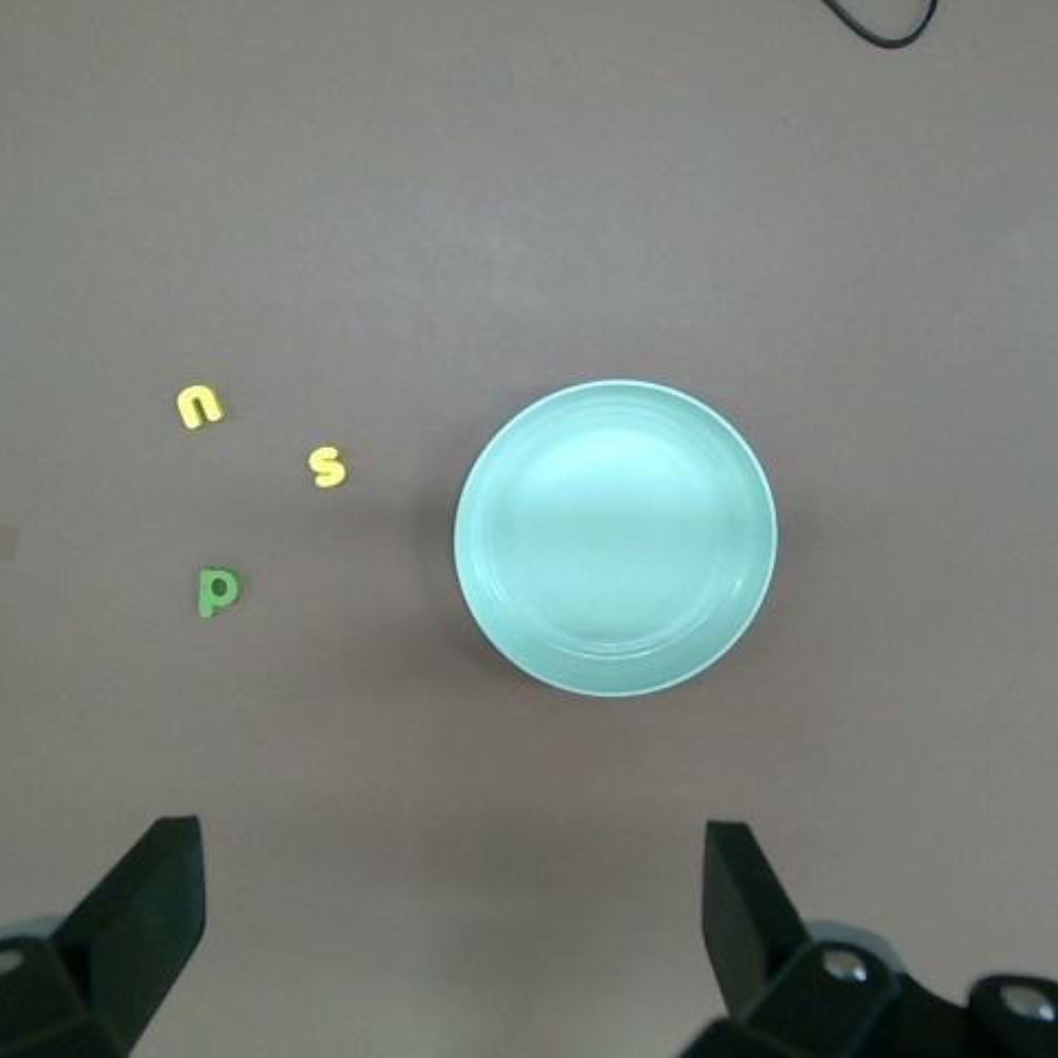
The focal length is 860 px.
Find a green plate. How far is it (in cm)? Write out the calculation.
Position in the image: (613, 523)
Opposite edges: (455, 537), (774, 537)
Size in the image = 774 - 455 = 319 px
Actual size ≈ 19.6 cm
Distance from the camera = focal length · actual size / size in the image = 860 · 19.6 / 319 = 52.8 cm
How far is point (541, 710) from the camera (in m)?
0.570
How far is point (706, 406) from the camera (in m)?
0.534
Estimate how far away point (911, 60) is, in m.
0.497
